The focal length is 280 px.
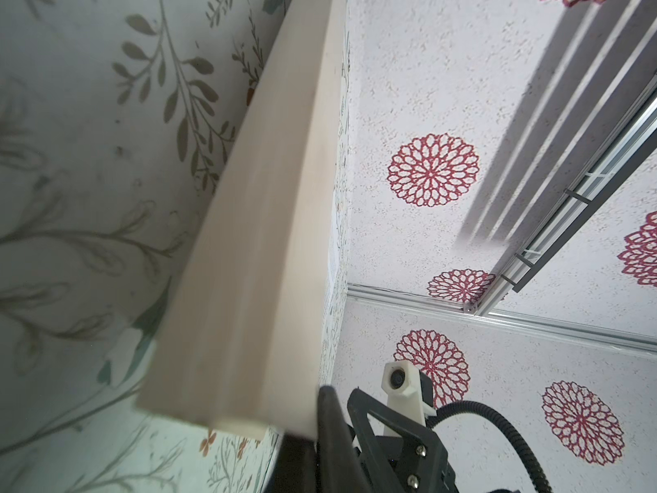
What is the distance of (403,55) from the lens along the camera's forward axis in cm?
41.8

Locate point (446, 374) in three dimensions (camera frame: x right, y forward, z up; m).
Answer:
(0.327, 0.786, -0.336)

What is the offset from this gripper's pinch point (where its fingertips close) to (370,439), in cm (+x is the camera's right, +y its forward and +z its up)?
(3.3, 9.5, -7.3)

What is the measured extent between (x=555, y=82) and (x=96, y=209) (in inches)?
21.68

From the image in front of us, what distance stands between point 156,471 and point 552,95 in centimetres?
58.1

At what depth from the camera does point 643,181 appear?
1.570 ft

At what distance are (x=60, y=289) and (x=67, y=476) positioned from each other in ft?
0.16

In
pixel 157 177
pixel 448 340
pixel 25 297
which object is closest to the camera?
pixel 25 297

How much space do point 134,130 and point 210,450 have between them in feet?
0.49

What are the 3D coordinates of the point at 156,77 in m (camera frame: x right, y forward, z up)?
(-0.053, 0.082, 0.049)

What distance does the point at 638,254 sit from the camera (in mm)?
586

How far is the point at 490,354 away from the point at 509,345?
63mm

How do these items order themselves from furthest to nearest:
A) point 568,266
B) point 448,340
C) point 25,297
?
point 448,340, point 568,266, point 25,297

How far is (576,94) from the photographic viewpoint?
410mm

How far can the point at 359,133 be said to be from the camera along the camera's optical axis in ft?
1.72

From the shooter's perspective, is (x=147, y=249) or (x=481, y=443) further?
(x=481, y=443)

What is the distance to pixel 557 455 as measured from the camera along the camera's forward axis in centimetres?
67.5

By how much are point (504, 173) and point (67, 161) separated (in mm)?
609

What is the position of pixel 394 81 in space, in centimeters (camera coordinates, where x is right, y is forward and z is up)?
(10.5, 44.6, 24.9)

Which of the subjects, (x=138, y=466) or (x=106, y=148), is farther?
(x=138, y=466)

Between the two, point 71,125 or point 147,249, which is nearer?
point 71,125

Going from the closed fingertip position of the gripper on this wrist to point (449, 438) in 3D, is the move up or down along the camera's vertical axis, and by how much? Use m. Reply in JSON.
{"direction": "down", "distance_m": 0.400}

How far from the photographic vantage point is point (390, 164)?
56.0cm

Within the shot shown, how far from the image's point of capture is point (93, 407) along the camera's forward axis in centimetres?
7.6

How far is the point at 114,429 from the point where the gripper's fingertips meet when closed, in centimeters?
6.3

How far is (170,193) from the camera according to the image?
9.4 centimetres

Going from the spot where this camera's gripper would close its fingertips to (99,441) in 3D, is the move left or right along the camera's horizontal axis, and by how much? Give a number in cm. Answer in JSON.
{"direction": "left", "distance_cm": 6.3}
